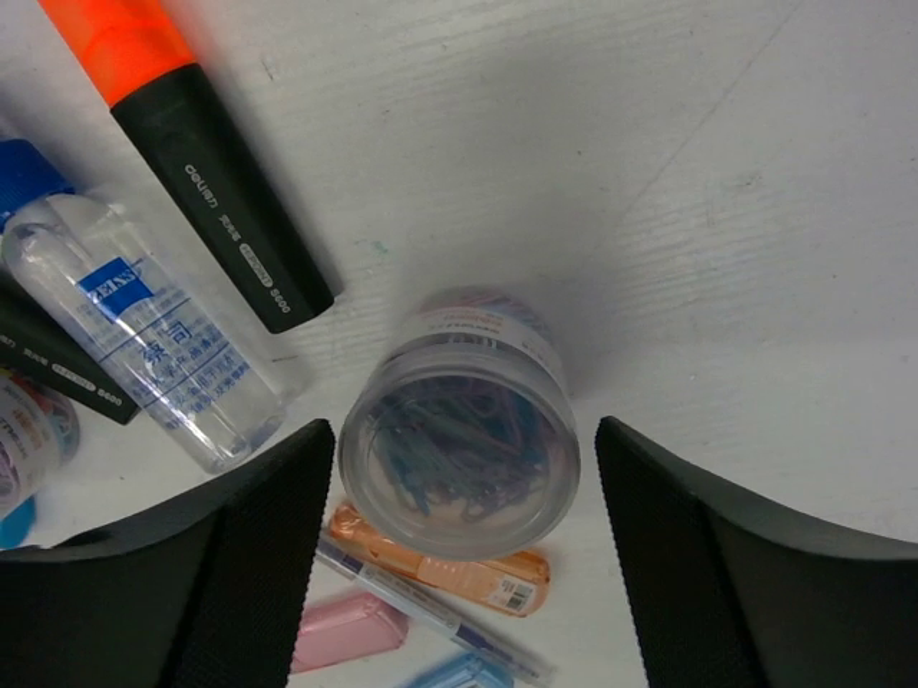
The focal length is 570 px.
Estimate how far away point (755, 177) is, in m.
0.153
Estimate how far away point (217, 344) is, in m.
0.170
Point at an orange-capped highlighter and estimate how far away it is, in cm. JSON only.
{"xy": [201, 158], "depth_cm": 14.8}
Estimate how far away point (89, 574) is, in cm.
5.6
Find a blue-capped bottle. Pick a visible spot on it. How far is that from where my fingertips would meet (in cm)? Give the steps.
Where the fingertips would meet: pixel (464, 420), depth ≈ 14.9 cm
Blue-capped bottle: pixel (144, 344), depth ≈ 15.9 cm
Forward = object depth - fingertip depth = 15.9 - 14.9 = 1.0 cm
Right of the fingertips ≈ -9.1 cm
Down from the fingertips ≈ -2.0 cm
Distance = √(forward² + right² + down²) = √(1.0² + (-9.1)² + (-2.0)²) = 9.4 cm
